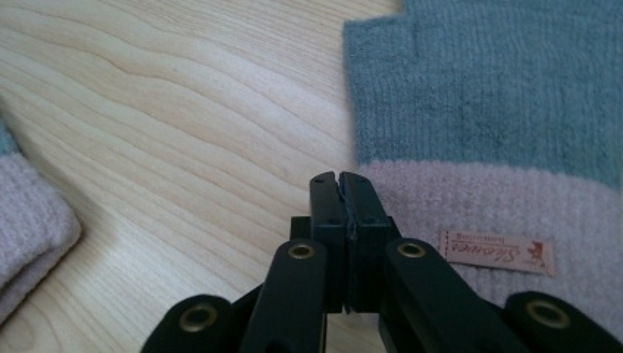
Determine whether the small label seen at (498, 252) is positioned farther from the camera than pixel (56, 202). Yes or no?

no

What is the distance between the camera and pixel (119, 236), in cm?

13.0

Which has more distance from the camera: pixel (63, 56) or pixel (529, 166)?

pixel (63, 56)

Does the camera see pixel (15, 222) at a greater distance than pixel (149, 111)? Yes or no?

no

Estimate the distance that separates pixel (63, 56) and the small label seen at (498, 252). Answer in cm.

20.8

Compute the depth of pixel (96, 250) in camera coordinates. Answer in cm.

12.9

